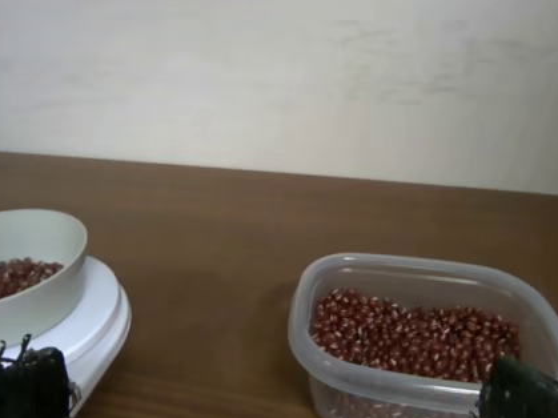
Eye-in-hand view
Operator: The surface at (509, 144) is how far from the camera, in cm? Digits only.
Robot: 57.2
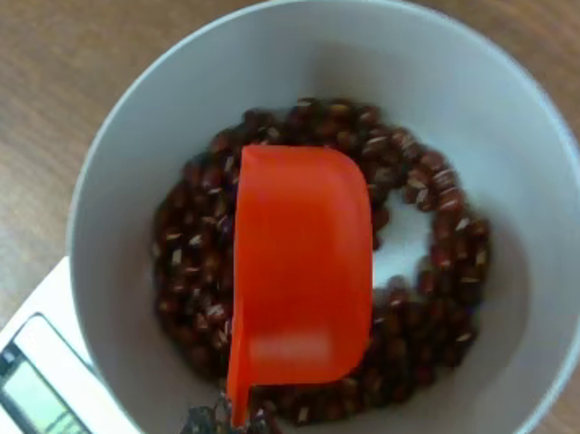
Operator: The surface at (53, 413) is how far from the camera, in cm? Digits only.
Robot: 19.0
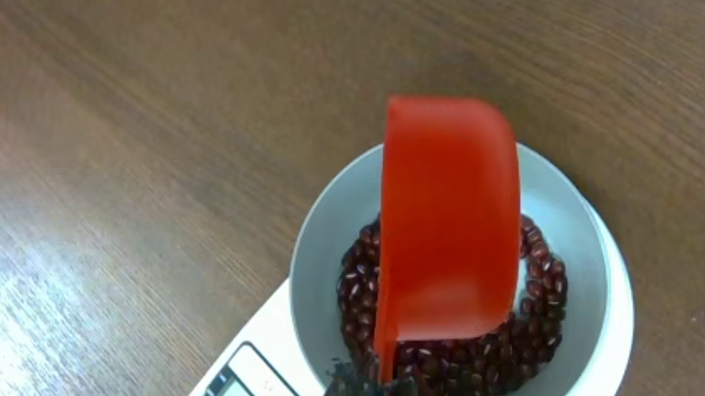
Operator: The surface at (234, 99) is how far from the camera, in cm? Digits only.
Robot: 36.3
